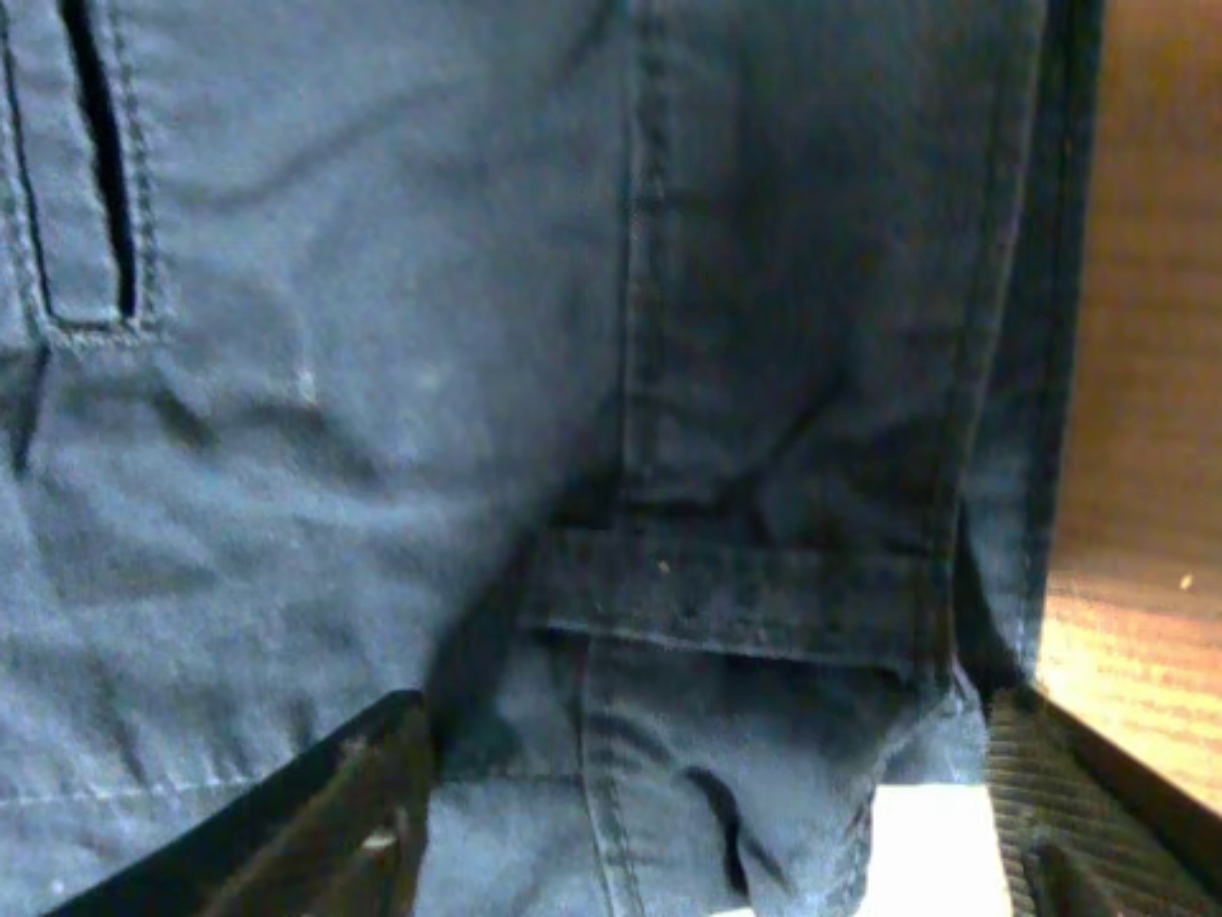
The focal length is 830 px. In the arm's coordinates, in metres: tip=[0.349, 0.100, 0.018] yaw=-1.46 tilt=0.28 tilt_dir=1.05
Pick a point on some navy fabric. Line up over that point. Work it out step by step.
Navy fabric: pixel (451, 319)
Going straight down, the gripper lands at: (704, 751)
Error right in the image ~ -0.033 m
Error up in the image ~ 0.049 m
Image right, in the arm's axes = (cos(yaw), sin(yaw)) = (cos(-1.46), sin(-1.46)) = (0.111, -0.994)
Image up, in the arm's axes = (-sin(yaw), cos(yaw)) = (0.994, 0.111)
Move = error right * image right + error up * image up = -0.033 * (0.111, -0.994) + 0.049 * (0.994, 0.111) = (0.045, 0.038) m
Target = tip + move = (0.349, 0.100) + (0.045, 0.038) = (0.394, 0.138) m
Length of the move = sqrt(0.045**2 + 0.038**2) = 0.059 m
Lined up already (within 0.02 m)? 0.059 >= 0.02, so no
